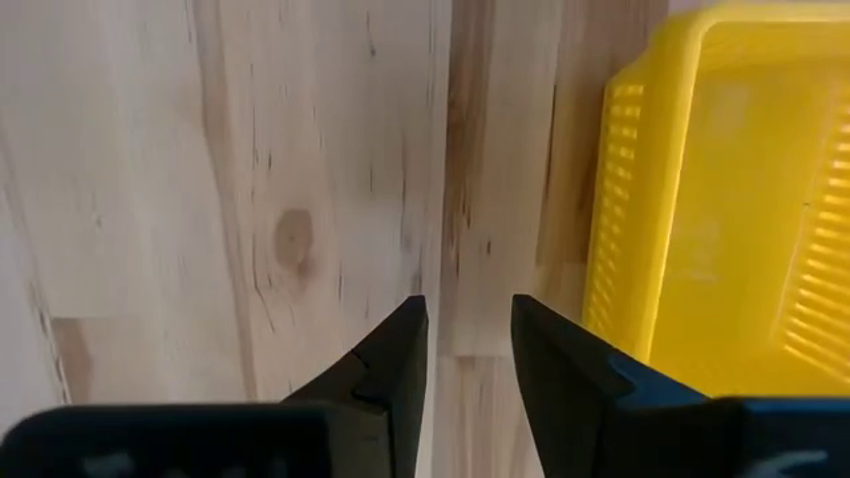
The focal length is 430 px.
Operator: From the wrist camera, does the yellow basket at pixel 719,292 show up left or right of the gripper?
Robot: Right.
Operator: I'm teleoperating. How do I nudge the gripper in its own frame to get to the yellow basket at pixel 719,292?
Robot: Right by 12.9 cm, then down by 4.2 cm, then forward by 9.1 cm.
